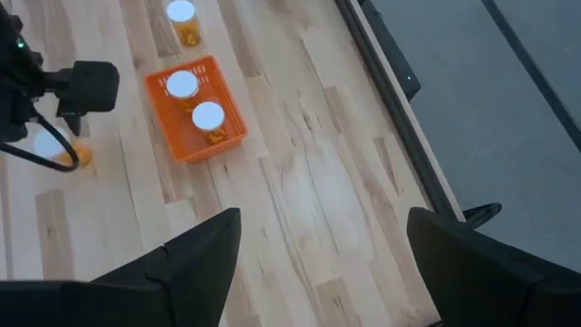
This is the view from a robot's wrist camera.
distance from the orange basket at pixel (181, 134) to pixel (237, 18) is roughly 0.255 m
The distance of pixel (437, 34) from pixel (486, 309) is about 1.916 m.
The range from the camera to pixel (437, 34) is 1.667 m.
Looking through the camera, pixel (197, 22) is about 0.534 m away.
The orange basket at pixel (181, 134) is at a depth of 0.506 m.
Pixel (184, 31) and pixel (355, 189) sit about 0.390 m from each other.
